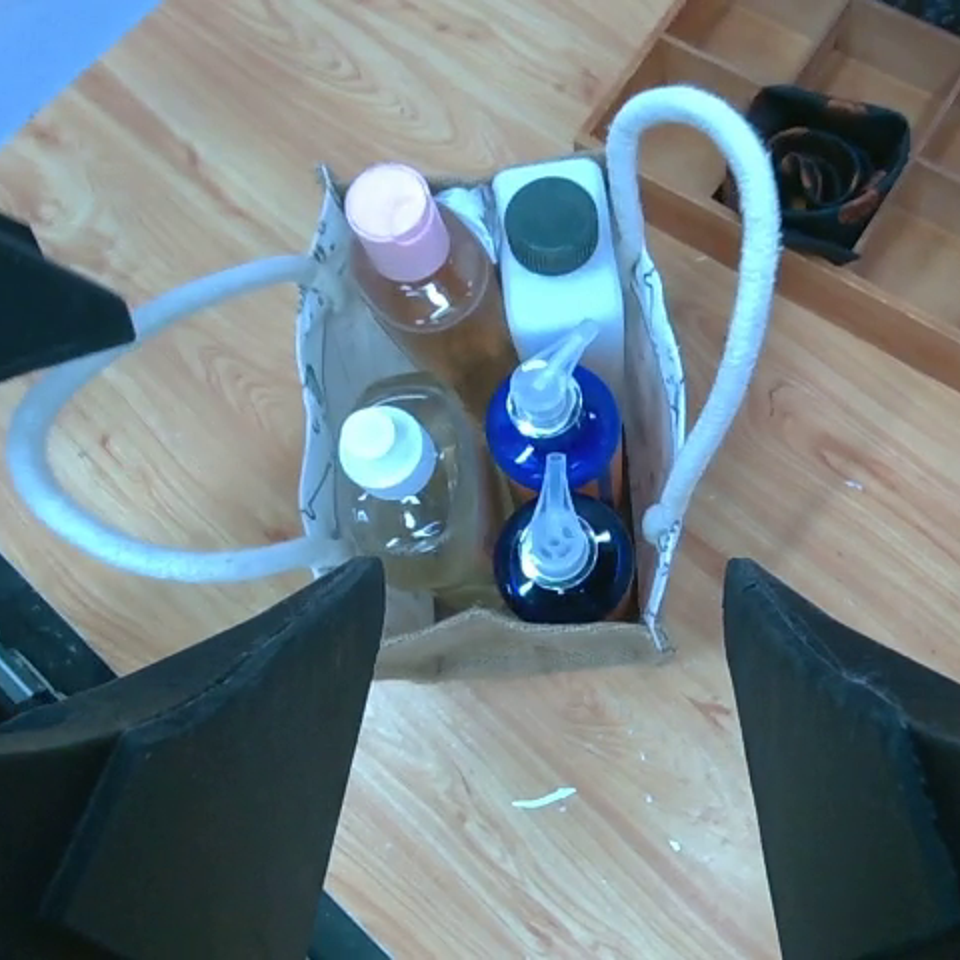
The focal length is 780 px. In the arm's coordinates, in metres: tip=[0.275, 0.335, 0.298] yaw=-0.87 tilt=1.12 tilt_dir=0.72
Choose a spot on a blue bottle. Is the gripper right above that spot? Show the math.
Blue bottle: at (565, 551)
Spot straight below the gripper: (580, 624)
Gap right in the image: about -0.004 m
Gap up in the image: about 0.023 m
Image right, in the arm's axes = (cos(yaw), sin(yaw)) = (cos(-0.87), sin(-0.87)) = (0.645, -0.764)
Image up, in the arm's axes = (-sin(yaw), cos(yaw)) = (0.764, 0.645)
Move = gap right * image right + gap up * image up = -0.004 * (0.645, -0.764) + 0.023 * (0.764, 0.645) = (0.015, 0.018) m
Target = tip + move = (0.275, 0.335) + (0.015, 0.018) = (0.290, 0.353) m
Distance to move = sqrt(0.015^2 + 0.018^2) = 0.023 m
Lined up (within 0.02 m)? 0.023 >= 0.02, so no
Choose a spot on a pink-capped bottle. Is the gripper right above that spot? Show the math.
Pink-capped bottle: at (423, 271)
Spot straight below the gripper: (580, 624)
Gap right in the image: about -0.057 m
Gap up in the image: about 0.126 m
Image right, in the arm's axes = (cos(yaw), sin(yaw)) = (cos(-0.87), sin(-0.87)) = (0.645, -0.764)
Image up, in the arm's axes = (-sin(yaw), cos(yaw)) = (0.764, 0.645)
Move = gap right * image right + gap up * image up = -0.057 * (0.645, -0.764) + 0.126 * (0.764, 0.645) = (0.059, 0.125) m
Target = tip + move = (0.275, 0.335) + (0.059, 0.125) = (0.334, 0.460) m
Distance to move = sqrt(0.059^2 + 0.125^2) = 0.138 m
Lined up (within 0.02 m)? 0.138 >= 0.02, so no
